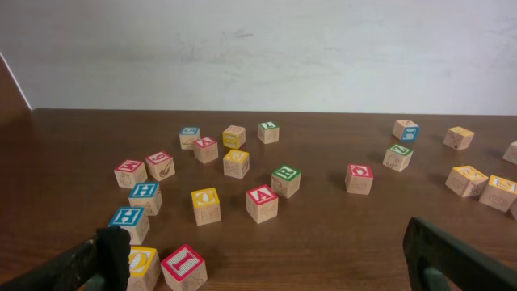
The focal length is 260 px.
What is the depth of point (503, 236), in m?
0.31
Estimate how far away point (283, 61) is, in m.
0.57
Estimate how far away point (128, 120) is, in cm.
57.6
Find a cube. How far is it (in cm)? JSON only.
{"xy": [130, 172], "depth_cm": 36.0}
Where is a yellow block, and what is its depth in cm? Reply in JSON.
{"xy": [205, 198], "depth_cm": 31.7}
